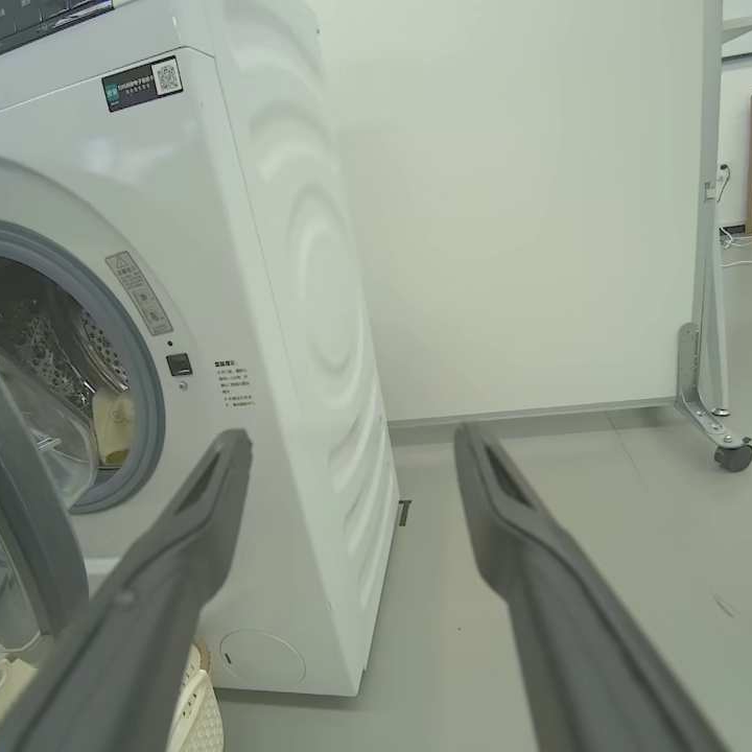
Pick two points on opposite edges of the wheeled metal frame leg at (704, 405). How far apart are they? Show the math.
Actual span ~ 26.4 cm
Opposite edges: (677, 345), (735, 471)
Span in pixels = sqrt((735 - 677)**2 + (471 - 345)**2) = 139 px
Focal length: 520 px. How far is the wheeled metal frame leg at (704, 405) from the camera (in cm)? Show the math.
Depth = focal length * actual span / span in pixels = 520 * 26.4 / 139 = 98.8 cm
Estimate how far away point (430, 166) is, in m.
0.978
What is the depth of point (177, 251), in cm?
42.8
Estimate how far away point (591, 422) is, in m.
1.172
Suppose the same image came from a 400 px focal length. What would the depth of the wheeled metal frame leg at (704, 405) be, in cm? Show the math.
Depth = focal length * actual span / span in pixels = 400 * 26.4 / 139 = 76.0 cm
